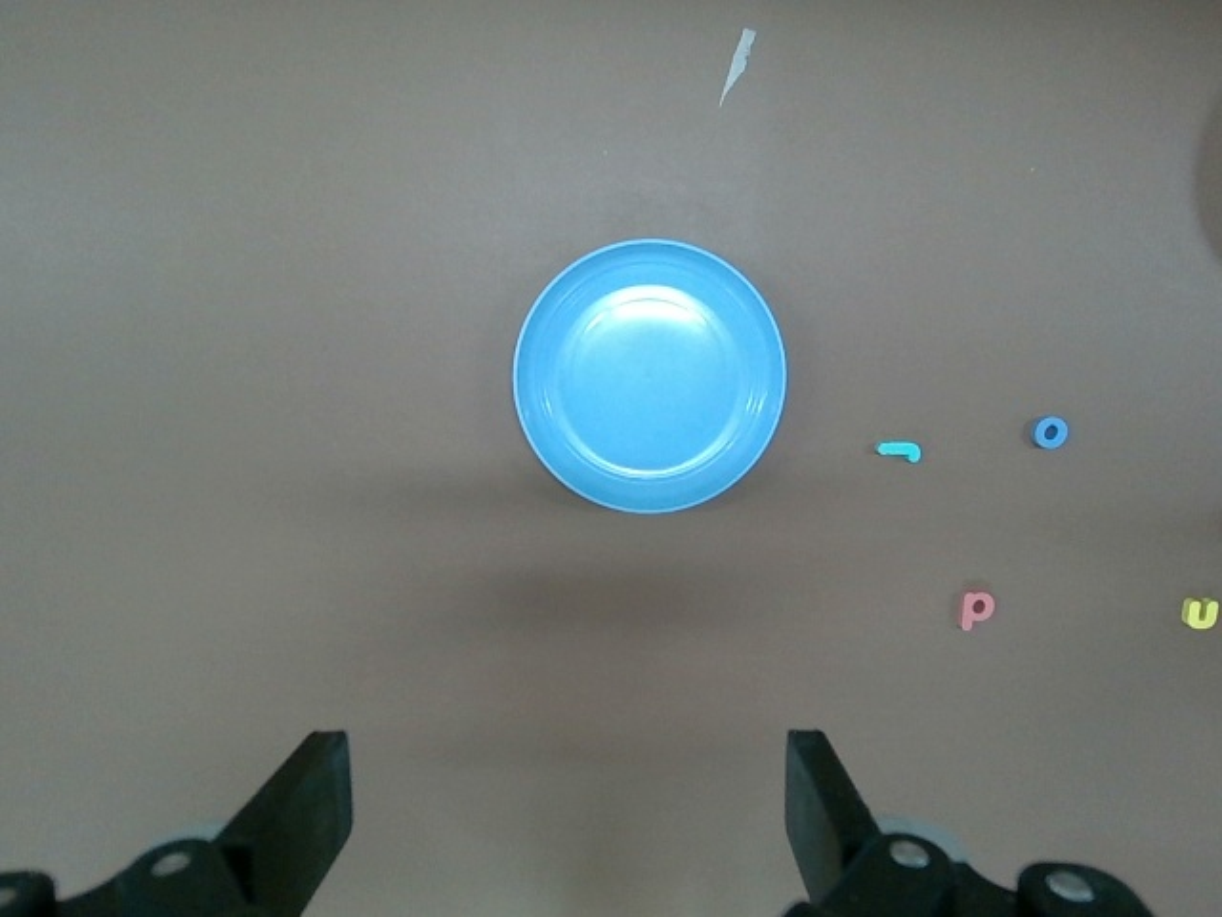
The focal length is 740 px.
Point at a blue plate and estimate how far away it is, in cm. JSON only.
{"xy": [652, 352], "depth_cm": 54.6}
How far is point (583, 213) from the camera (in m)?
0.54
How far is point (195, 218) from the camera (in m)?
0.54
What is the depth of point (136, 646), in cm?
59.2
